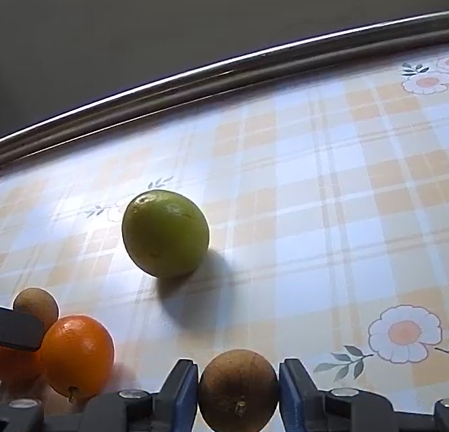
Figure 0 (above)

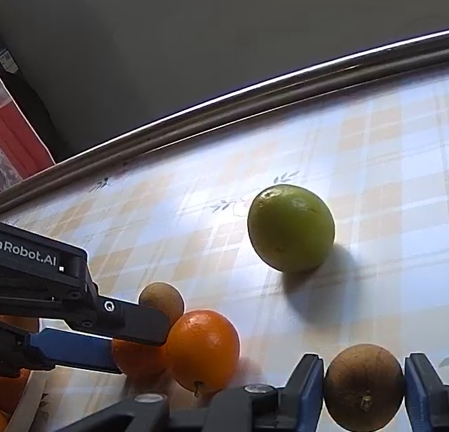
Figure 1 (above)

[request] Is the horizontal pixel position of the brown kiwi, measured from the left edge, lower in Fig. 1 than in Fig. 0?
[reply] no
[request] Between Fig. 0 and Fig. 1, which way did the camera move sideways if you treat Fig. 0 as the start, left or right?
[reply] left
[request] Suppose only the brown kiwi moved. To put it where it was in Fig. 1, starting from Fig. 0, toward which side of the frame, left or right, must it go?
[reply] right
